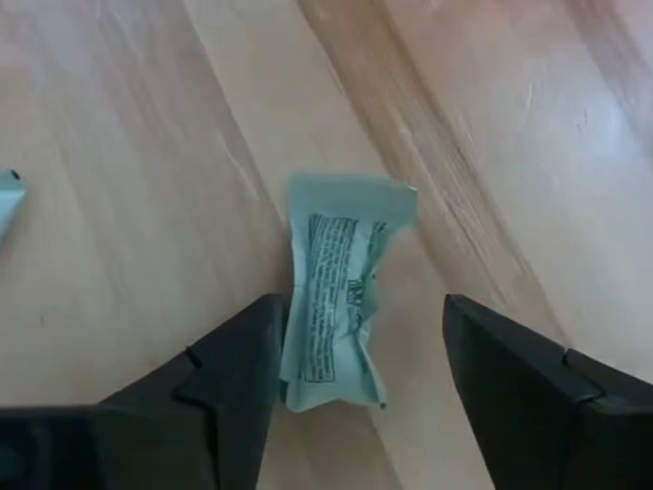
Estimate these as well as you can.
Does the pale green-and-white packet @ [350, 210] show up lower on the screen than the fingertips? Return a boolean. False
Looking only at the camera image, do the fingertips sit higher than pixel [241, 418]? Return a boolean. True
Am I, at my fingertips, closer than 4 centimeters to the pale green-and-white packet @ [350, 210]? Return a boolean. True
